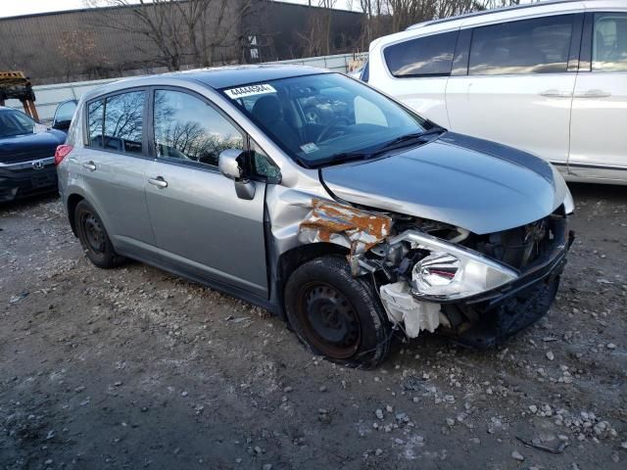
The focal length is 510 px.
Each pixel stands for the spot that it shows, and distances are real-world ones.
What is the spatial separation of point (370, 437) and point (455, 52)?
4507mm

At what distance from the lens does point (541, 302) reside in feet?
9.77

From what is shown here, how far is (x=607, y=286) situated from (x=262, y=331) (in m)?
2.47

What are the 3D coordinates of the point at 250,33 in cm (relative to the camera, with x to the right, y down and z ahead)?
(-374, -1193, 3050)

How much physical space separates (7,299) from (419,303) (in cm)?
393

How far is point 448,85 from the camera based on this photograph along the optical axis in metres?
5.69

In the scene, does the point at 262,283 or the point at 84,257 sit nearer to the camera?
the point at 262,283

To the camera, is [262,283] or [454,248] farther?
[262,283]

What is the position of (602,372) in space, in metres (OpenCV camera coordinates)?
(1.56, 0.74, 2.77)

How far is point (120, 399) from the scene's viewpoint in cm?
306

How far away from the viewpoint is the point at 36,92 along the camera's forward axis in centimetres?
2197

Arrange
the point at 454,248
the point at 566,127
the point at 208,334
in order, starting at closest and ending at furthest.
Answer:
the point at 454,248 < the point at 208,334 < the point at 566,127

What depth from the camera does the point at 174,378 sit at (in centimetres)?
320

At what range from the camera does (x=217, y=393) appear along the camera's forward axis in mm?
3010

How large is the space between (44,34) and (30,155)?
1389 inches

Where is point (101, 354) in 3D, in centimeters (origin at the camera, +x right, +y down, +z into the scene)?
(-147, 83, 356)

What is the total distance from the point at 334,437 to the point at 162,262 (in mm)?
2185

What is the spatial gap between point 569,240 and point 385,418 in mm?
1600

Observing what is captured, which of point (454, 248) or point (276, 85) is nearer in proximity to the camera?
point (454, 248)

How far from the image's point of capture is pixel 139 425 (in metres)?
2.81

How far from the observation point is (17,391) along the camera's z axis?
3.28 metres

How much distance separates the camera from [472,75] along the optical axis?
18.2 feet

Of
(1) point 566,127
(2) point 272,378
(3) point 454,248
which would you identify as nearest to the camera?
(3) point 454,248
